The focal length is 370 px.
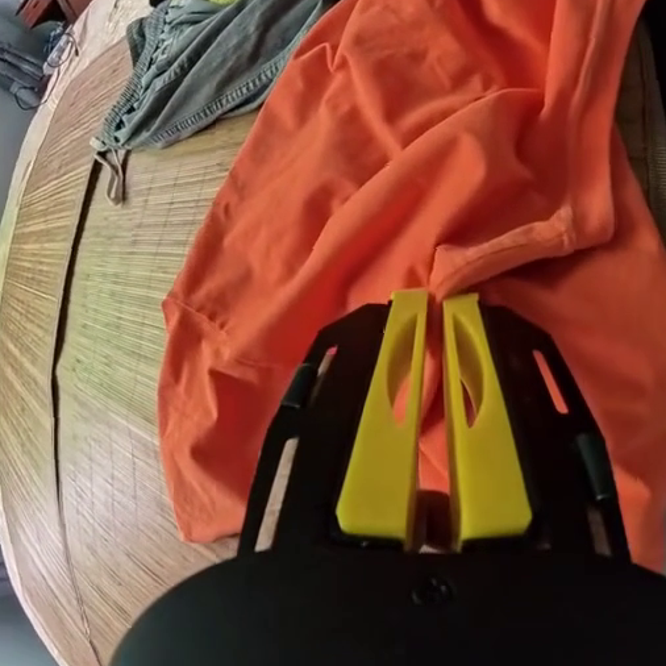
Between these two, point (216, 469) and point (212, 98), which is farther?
point (212, 98)

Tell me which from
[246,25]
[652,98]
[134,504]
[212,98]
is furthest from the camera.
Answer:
[134,504]

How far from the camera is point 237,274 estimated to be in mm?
289

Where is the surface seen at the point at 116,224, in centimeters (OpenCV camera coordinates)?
(-33.1, -15.0, 50.5)

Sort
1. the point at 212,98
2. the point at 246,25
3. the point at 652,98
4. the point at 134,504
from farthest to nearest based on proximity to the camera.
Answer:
the point at 134,504 > the point at 212,98 > the point at 246,25 > the point at 652,98

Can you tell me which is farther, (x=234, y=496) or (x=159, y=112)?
(x=159, y=112)

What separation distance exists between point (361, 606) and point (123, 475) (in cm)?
51.3

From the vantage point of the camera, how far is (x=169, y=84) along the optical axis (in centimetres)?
35.0

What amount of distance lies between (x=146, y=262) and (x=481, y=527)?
18.94 inches

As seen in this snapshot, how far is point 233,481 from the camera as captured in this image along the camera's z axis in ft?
0.953

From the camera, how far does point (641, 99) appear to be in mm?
170

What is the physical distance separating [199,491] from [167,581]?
0.215 metres

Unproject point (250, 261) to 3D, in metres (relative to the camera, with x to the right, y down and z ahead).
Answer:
(-0.064, -0.053, 0.282)

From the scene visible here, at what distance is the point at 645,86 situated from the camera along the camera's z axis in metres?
0.167

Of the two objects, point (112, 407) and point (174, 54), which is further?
point (112, 407)

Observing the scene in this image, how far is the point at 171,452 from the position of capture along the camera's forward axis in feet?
1.068

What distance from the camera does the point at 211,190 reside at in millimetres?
396

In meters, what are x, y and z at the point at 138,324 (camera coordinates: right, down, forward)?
(-0.242, -0.007, 0.440)

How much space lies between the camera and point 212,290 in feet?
0.985

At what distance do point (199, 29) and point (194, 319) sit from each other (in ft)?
0.987

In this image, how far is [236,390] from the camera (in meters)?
0.279

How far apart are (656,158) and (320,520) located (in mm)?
283

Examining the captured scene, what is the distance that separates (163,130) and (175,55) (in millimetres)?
106
